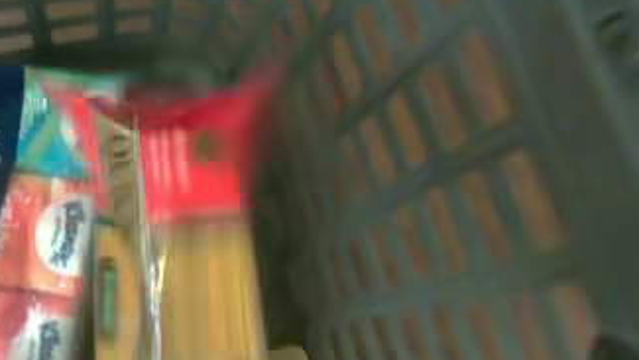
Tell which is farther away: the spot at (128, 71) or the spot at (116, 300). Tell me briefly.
Farther: the spot at (128, 71)

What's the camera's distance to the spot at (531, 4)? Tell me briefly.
6.1 inches or so.

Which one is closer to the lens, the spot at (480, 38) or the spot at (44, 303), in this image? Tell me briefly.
Closer: the spot at (480, 38)

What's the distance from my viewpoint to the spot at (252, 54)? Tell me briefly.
Its depth is about 12.8 inches.

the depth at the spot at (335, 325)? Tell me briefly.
Somewhere near 12.1 inches.

